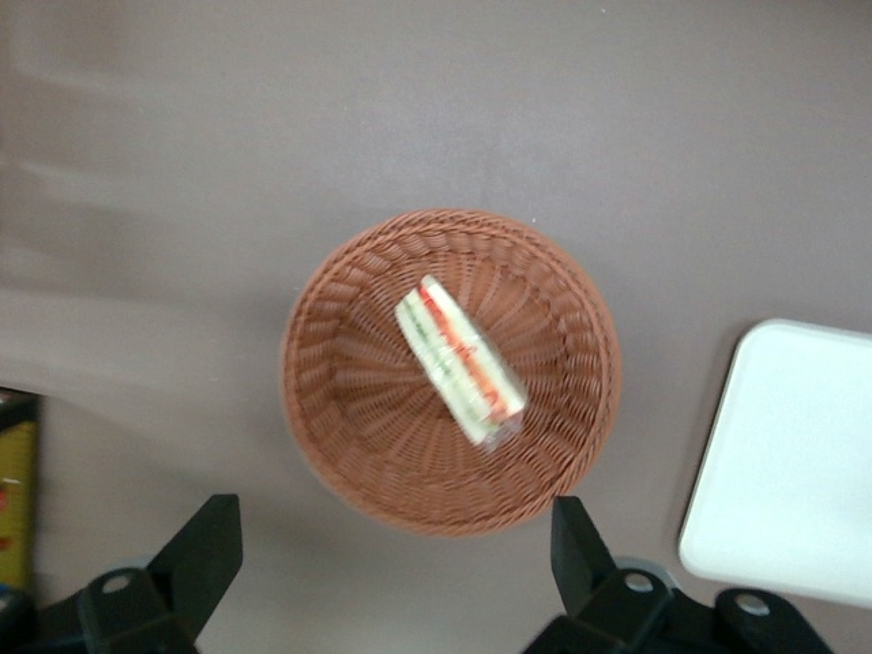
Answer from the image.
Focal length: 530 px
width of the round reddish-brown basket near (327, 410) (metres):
0.290
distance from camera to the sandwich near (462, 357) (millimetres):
413
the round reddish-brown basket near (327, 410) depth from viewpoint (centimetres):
49.8
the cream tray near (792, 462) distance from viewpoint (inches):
20.4
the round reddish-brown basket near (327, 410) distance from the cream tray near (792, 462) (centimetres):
45.8
